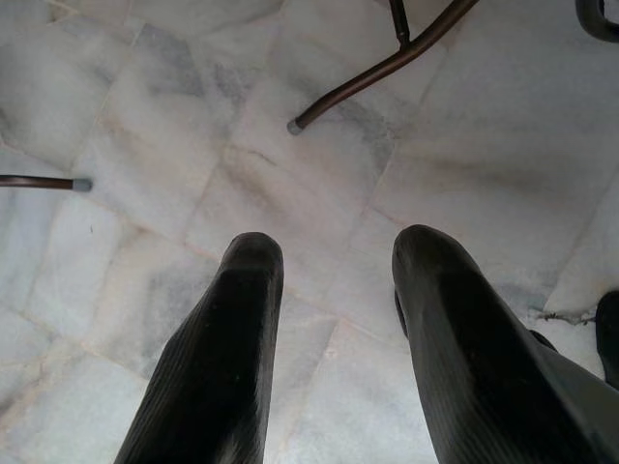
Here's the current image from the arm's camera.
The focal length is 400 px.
Q1. For the log: distance between the surface at (168, 181) and the surface at (468, 218)?
A1. 53.3cm

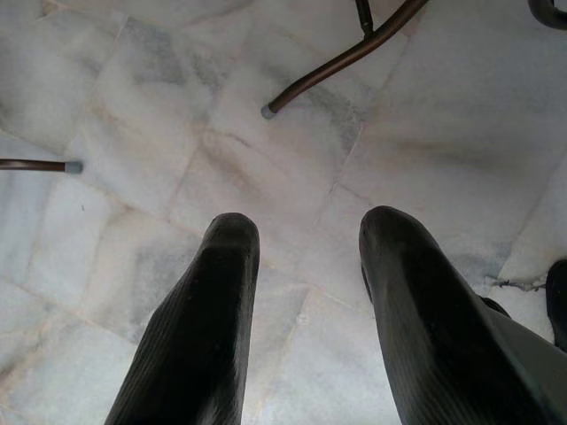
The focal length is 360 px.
Q2. For the log: distance between the floor at pixel (177, 134) and the surface at (286, 112)?
A2. 22.3cm

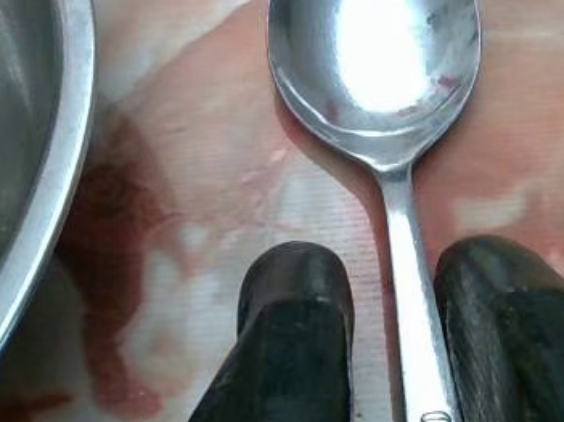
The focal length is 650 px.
Q3. For the log: distance between the surface at (563, 37) and the surface at (196, 44)?
A3. 7.6cm

